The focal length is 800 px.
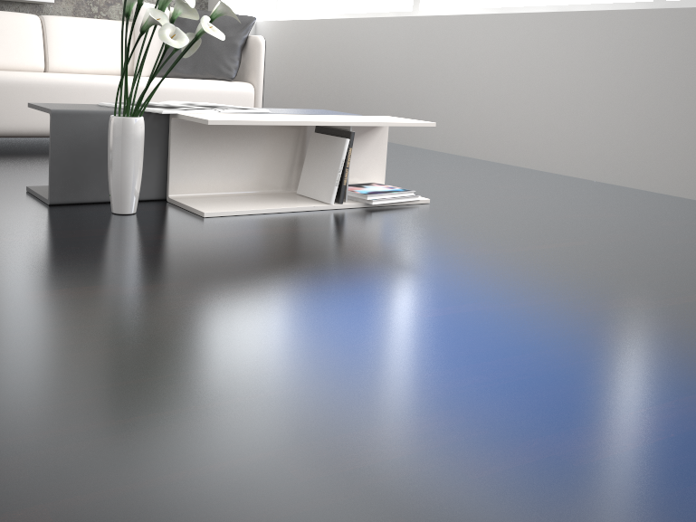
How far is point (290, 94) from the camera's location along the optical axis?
21.7ft

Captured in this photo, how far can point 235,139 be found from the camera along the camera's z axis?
113 inches

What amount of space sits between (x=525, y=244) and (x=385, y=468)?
153cm

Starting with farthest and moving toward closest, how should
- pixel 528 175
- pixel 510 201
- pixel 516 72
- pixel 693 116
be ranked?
1. pixel 516 72
2. pixel 528 175
3. pixel 693 116
4. pixel 510 201

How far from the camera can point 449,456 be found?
1.11 meters

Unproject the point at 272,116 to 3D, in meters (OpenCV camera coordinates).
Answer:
(-0.27, -0.52, 2.82)

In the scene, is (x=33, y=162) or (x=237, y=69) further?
(x=237, y=69)

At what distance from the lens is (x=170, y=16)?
2455 mm

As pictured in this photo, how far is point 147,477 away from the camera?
1.00 metres

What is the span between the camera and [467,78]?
15.9 feet

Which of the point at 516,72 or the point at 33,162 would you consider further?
the point at 516,72

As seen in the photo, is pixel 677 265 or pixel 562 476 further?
pixel 677 265

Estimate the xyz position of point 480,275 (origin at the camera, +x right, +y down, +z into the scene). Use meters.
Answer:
(0.34, 0.03, 2.07)

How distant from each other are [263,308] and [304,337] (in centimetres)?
19

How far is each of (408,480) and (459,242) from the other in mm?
1471

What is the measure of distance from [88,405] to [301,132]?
6.50ft

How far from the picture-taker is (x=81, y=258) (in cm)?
196

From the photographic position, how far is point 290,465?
106 cm

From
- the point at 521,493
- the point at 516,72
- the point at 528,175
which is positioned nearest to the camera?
the point at 521,493

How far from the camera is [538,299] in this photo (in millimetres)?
1889

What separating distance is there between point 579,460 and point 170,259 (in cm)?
119

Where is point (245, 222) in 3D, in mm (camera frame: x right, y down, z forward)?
(-324, -123, 2521)

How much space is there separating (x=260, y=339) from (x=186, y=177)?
142 centimetres
